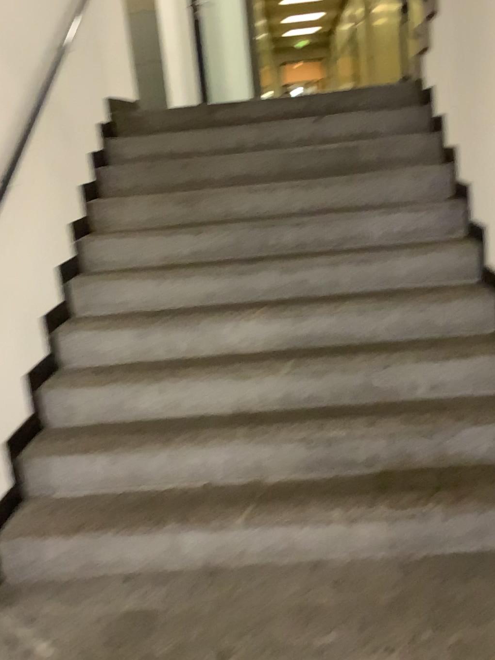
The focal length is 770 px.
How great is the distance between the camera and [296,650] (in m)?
2.16

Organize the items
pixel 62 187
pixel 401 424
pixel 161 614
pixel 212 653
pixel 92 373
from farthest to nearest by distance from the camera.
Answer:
1. pixel 62 187
2. pixel 92 373
3. pixel 401 424
4. pixel 161 614
5. pixel 212 653

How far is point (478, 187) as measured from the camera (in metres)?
3.34

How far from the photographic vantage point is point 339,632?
7.25 ft

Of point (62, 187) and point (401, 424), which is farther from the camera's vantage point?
point (62, 187)

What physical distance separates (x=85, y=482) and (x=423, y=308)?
1.60m

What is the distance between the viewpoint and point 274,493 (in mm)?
2769

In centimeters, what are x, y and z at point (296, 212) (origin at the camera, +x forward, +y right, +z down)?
(398, 25, -61)

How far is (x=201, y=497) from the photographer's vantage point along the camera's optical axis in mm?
2763

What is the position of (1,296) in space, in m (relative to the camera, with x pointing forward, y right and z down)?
(2.89, -0.92, -0.12)

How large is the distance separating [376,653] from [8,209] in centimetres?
208

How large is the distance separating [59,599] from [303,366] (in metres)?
1.28

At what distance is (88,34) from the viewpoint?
177 inches

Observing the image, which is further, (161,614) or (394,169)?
(394,169)

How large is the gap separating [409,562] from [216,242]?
1.91 meters

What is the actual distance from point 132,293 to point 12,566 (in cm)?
142

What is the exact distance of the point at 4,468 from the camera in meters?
2.82

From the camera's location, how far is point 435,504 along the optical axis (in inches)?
102

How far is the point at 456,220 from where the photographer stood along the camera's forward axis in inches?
144

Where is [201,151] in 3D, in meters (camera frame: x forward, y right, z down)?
(4.56, -0.27, -1.06)

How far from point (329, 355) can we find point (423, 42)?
211 cm

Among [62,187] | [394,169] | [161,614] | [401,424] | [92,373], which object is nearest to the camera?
[161,614]

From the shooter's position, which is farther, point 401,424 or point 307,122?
point 307,122
